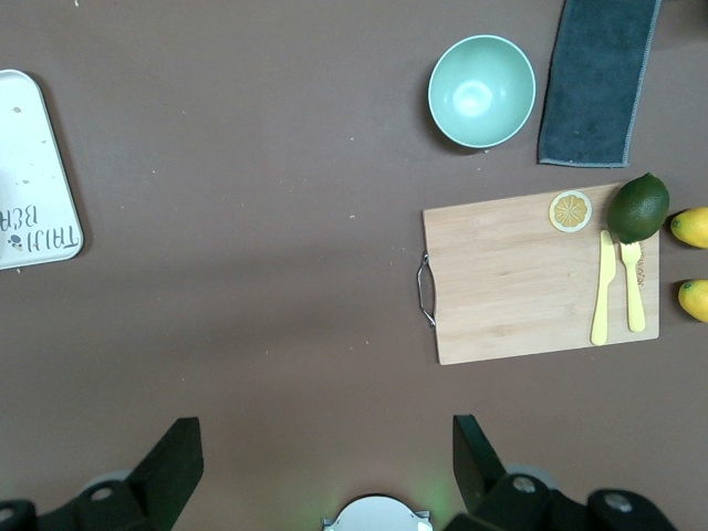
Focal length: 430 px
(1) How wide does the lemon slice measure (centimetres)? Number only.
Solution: 5.9
